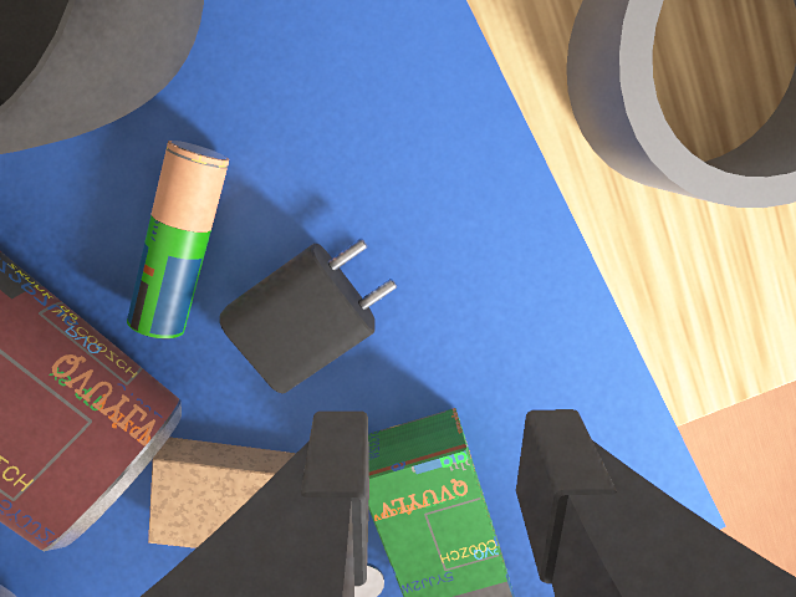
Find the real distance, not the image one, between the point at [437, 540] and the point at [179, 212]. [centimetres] 16
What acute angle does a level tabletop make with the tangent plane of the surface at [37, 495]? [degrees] 4
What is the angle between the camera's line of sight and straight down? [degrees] 18
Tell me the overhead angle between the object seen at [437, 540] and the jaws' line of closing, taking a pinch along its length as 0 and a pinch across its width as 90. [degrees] 72
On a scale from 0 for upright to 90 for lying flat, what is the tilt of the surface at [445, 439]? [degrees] 0
